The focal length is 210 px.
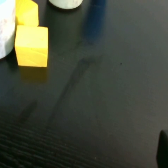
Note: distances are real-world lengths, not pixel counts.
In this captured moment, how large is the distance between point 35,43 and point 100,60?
0.342 ft

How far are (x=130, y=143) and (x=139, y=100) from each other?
0.064m

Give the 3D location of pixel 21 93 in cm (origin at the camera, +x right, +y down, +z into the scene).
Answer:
(-7.7, 1.2, 26.5)

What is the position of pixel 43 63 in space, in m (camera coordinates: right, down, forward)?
(-0.054, -0.028, 0.283)

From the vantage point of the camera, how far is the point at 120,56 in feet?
1.087

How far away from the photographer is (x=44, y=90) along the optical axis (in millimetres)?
272

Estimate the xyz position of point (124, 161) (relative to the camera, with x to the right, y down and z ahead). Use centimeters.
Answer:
(4.6, 8.9, 24.3)

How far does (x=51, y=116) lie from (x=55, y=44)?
117mm

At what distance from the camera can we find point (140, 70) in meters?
0.322

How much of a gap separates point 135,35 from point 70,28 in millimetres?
113

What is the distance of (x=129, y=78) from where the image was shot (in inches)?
12.20

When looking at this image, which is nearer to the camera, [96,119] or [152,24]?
[96,119]

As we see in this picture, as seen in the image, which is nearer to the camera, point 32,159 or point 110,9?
point 32,159

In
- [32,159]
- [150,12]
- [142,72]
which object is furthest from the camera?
[150,12]

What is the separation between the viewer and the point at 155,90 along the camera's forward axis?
30.7 cm

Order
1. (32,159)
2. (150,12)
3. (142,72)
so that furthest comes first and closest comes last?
1. (150,12)
2. (142,72)
3. (32,159)

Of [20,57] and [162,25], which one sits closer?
[20,57]

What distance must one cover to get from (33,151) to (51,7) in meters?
0.241

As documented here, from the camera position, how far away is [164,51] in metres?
0.357

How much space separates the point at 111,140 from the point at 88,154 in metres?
0.034

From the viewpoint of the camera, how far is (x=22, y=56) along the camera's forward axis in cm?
26.9

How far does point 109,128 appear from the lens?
0.855 feet

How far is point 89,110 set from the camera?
0.269 m
